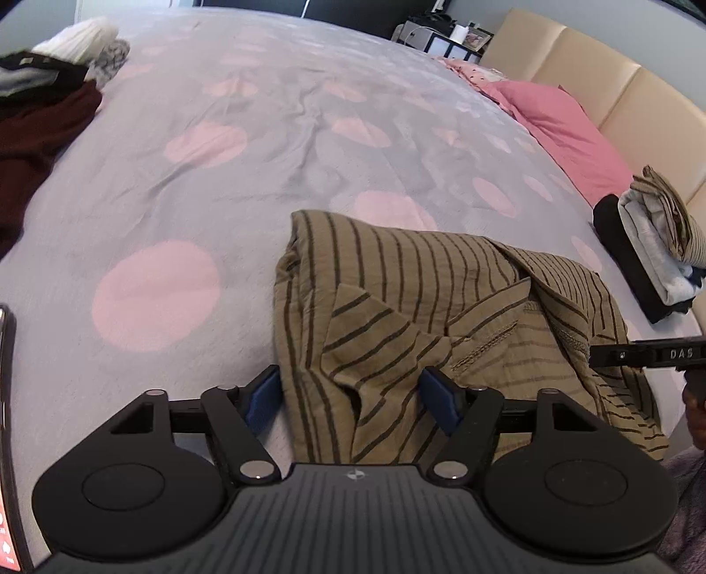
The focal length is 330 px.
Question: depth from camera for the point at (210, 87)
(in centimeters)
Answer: 30.7 cm.

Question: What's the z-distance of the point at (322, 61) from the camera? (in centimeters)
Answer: 52.6 cm.

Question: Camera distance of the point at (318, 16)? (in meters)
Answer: 1.642 m.

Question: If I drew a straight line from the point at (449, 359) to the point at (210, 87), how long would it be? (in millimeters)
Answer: 387 mm.

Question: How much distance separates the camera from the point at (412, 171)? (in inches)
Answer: 12.6 in.

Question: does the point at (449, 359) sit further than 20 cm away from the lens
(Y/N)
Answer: N.

